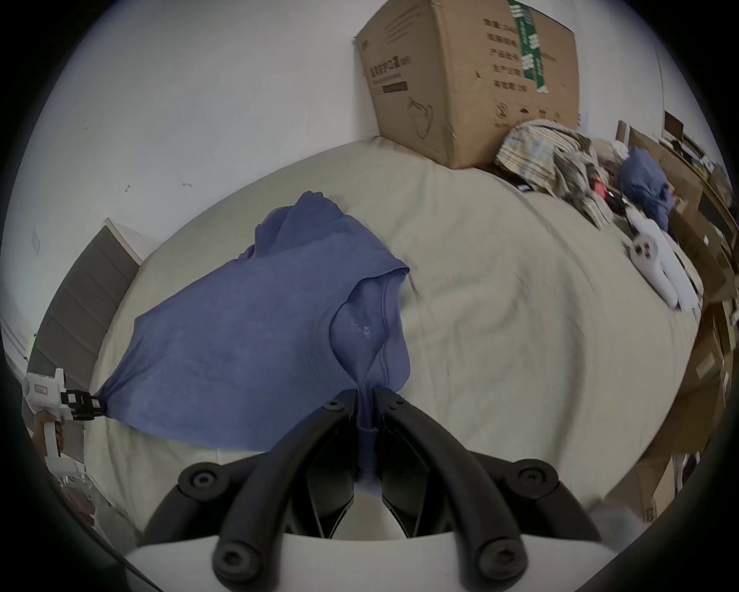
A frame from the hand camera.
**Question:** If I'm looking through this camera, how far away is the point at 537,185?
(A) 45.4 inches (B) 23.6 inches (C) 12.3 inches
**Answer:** (C)

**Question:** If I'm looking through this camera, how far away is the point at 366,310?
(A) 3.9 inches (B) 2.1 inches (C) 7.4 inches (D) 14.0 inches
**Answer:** (C)

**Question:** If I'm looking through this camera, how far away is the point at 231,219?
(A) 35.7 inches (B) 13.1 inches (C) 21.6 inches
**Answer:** (C)

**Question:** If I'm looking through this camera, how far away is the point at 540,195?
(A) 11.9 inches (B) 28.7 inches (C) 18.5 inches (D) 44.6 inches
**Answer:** (A)

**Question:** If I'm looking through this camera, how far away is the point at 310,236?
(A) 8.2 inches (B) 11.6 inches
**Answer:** (B)

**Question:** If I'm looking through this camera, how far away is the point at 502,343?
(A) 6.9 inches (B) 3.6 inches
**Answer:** (A)

